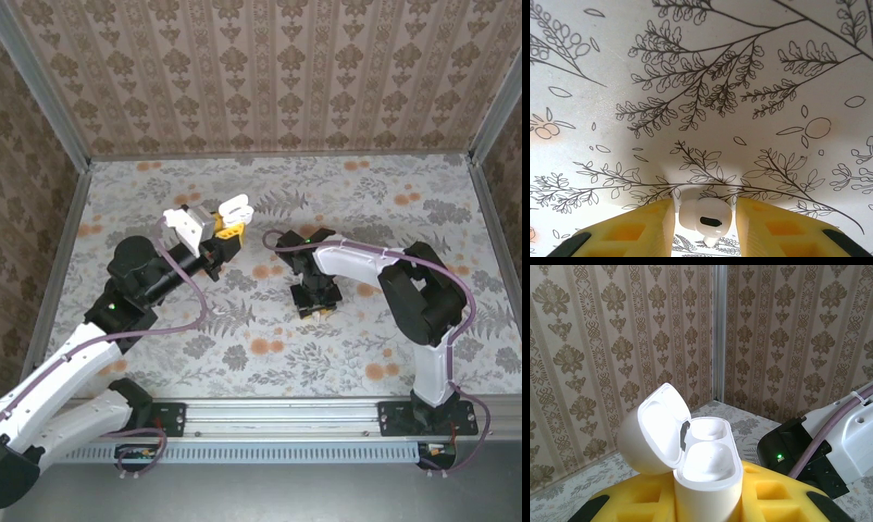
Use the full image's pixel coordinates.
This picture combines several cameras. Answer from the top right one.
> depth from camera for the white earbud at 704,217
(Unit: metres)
0.086 m.
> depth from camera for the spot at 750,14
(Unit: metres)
0.055 m.
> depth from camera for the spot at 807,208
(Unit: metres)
0.097 m.
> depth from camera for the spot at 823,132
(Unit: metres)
0.074 m.
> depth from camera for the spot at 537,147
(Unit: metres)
0.076 m.
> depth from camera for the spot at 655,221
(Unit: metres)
0.070 m.
